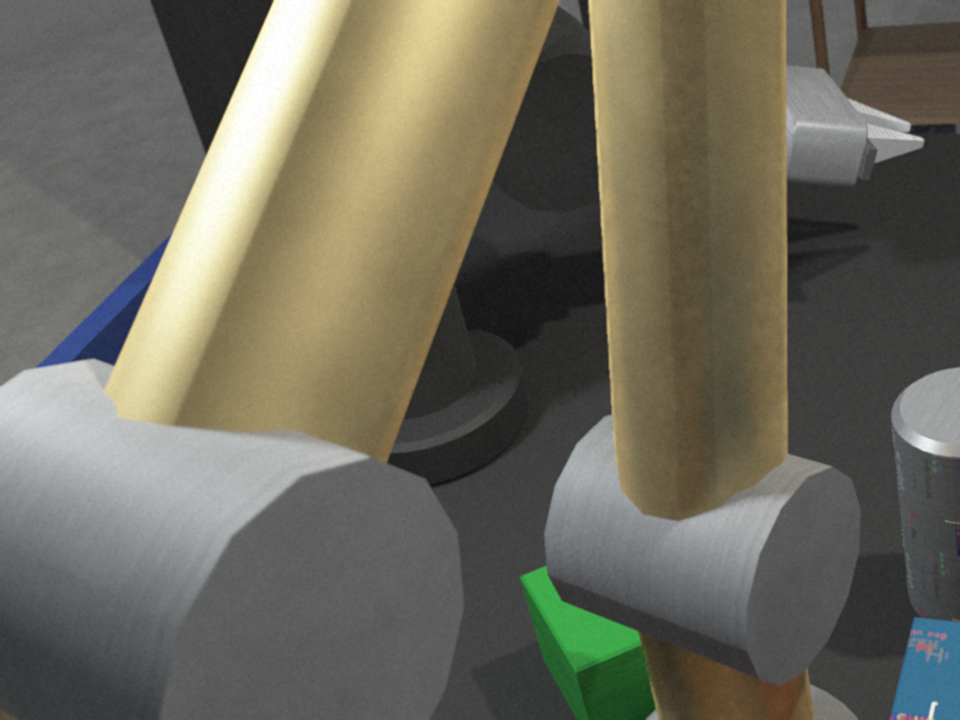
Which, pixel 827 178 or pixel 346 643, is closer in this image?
pixel 346 643

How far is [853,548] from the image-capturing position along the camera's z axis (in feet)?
2.028

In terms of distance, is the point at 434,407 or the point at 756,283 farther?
the point at 434,407

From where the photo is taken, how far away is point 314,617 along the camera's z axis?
313 mm

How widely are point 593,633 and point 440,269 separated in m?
0.415

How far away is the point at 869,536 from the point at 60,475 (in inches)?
23.71

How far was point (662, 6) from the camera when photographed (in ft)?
1.638

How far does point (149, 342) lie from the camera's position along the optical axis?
0.339 m

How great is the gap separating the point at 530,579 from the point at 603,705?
7.5 centimetres

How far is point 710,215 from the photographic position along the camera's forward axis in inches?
20.74

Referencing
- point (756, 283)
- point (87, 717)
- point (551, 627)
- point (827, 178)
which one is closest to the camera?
point (87, 717)

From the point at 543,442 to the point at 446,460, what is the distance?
6.5 centimetres

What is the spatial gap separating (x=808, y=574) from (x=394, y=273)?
301 mm

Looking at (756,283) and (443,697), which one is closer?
(756,283)

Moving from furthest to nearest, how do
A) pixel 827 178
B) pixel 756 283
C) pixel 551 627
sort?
pixel 827 178
pixel 551 627
pixel 756 283

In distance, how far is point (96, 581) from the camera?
0.301m

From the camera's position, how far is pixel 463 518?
0.930m

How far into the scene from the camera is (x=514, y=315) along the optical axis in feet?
3.607

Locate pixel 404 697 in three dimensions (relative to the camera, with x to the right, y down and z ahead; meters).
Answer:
(-0.016, 0.074, 0.342)

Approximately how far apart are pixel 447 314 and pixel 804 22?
2.218 m

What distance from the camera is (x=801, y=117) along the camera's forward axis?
3.055 ft

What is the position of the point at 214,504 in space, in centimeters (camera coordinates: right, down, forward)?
(-5.1, 2.8, 30.0)

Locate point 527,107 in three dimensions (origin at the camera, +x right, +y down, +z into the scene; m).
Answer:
(0.027, -0.146, 0.906)
